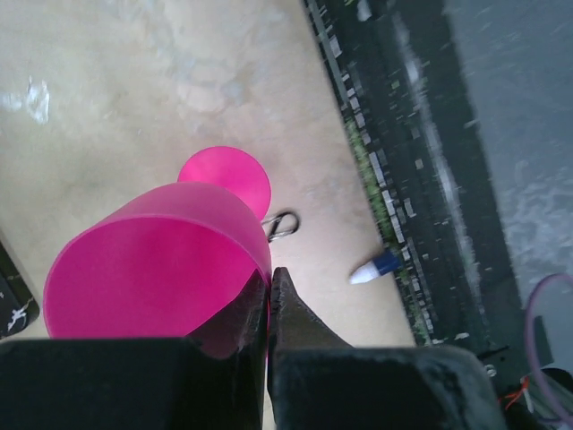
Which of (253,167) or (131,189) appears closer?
(253,167)

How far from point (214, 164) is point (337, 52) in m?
0.16

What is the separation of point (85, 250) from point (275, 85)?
0.765 ft

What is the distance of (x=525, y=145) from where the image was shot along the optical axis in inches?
14.01

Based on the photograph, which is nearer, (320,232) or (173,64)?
(173,64)

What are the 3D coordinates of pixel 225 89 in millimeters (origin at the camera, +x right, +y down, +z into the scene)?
(-59, -116, 312)

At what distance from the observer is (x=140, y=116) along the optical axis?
30.7 centimetres

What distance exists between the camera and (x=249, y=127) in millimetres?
321

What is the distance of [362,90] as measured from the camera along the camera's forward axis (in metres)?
0.33

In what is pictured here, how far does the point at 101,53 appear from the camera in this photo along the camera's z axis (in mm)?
293

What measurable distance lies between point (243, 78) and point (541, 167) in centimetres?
31.8

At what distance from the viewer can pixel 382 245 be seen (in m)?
0.36

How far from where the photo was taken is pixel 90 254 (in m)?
0.14

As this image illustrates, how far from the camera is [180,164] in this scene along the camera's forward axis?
1.046ft

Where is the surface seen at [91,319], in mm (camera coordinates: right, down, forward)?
(-81, 41, 140)

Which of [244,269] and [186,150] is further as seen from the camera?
[186,150]

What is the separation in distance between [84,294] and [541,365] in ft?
1.60
